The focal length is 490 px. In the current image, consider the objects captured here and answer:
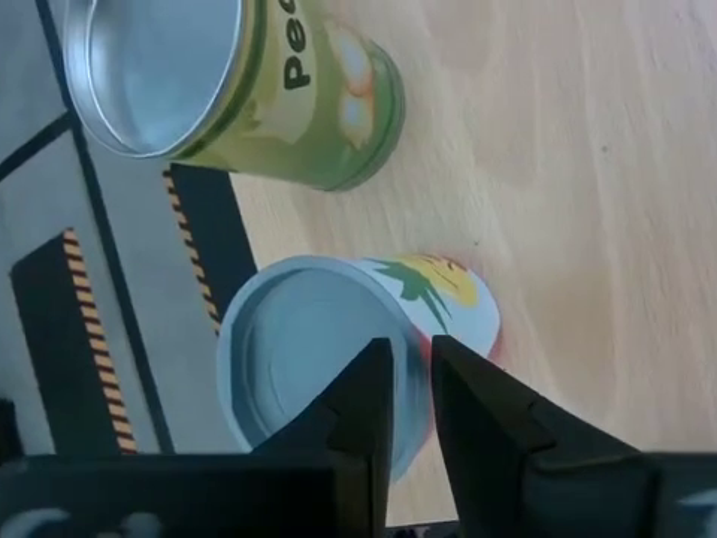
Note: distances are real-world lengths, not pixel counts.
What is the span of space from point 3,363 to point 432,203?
2.702 meters

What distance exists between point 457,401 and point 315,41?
10.7cm

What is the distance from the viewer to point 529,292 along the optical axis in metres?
0.178

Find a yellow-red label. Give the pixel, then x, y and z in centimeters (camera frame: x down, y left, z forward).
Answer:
(469, 307), at (1.2, -3.6, 15.6)

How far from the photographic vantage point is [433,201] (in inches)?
7.61

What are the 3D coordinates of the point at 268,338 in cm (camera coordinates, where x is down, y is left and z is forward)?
(1.9, 2.5, 13.4)

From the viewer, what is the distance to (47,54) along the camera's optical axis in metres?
2.007

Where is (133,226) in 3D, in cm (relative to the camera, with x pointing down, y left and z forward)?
(-15.7, 83.3, 180.2)

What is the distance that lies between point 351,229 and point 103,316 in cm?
198.2

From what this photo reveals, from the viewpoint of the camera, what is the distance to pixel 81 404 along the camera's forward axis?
6.554 ft

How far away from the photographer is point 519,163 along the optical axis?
0.583ft

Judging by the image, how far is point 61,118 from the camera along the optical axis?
6.482 feet

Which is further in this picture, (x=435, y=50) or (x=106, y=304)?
(x=106, y=304)

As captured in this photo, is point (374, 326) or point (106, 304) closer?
point (374, 326)

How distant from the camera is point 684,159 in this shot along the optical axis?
154 millimetres

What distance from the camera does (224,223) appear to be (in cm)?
159.5

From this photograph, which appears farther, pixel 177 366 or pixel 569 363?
pixel 177 366

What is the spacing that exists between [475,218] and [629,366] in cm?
7.5
